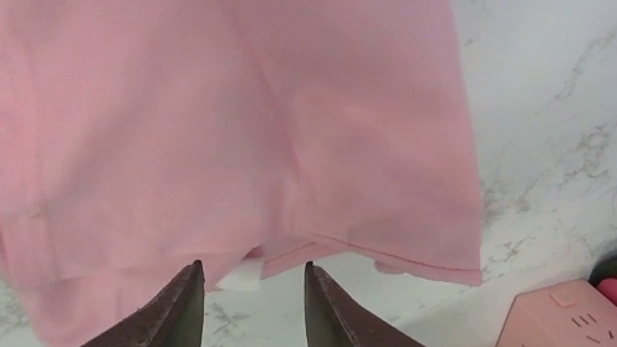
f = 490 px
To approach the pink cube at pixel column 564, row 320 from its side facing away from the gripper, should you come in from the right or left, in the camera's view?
right
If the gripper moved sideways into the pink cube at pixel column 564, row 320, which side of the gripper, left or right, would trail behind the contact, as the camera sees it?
left
